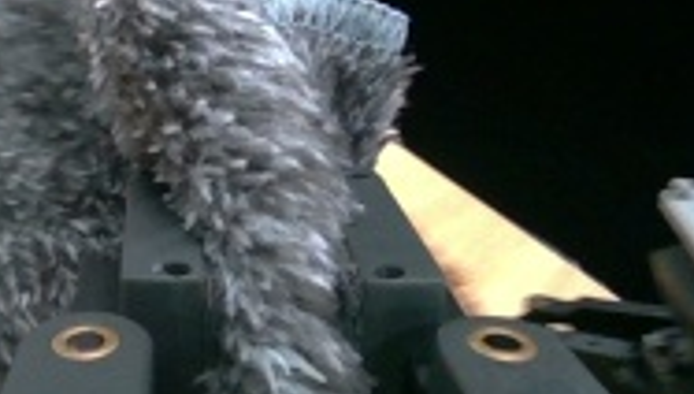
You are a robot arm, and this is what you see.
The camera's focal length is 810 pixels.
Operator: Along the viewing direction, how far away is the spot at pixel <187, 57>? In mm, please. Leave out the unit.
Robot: 99
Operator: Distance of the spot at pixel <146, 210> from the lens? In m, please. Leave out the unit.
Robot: 0.094
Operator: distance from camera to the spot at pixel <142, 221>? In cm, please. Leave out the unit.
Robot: 9.2
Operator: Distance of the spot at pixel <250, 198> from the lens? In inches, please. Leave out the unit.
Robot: 3.6
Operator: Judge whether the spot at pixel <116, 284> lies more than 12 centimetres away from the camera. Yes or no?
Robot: No.
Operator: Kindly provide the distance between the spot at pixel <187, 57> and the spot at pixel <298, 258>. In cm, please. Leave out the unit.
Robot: 3.0
